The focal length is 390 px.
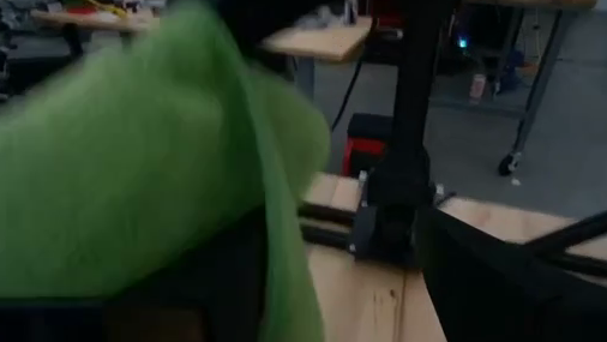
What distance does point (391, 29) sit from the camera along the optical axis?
10.656 feet

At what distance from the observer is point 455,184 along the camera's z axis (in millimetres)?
2125

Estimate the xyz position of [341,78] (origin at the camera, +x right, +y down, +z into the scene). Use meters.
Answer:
(0.331, -0.804, 3.350)

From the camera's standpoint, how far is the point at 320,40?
1.74 metres

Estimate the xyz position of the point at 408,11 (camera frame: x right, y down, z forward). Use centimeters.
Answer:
(11.1, -16.8, 40.0)

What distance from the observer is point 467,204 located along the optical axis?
0.68m

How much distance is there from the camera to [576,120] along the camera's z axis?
9.138 feet

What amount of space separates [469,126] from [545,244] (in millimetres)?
2389

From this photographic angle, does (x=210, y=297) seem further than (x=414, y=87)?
No

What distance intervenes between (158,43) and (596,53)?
504.2cm

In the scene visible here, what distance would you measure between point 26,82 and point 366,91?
87.63 inches

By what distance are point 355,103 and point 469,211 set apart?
2305mm

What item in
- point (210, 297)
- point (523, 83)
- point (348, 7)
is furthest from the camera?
point (523, 83)

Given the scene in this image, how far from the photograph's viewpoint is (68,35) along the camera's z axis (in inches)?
83.98

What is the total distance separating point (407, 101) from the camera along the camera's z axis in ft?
1.48

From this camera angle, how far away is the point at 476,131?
8.650 feet

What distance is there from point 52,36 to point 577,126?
3431 millimetres

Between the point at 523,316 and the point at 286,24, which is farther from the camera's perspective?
the point at 286,24

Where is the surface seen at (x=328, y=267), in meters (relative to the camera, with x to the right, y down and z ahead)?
(0.036, 0.139, 0.566)

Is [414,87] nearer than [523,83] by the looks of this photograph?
Yes

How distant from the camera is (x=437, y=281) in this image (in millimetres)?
92

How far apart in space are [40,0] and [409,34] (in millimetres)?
2378

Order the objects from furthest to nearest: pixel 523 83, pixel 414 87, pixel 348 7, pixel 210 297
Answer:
1. pixel 523 83
2. pixel 348 7
3. pixel 414 87
4. pixel 210 297
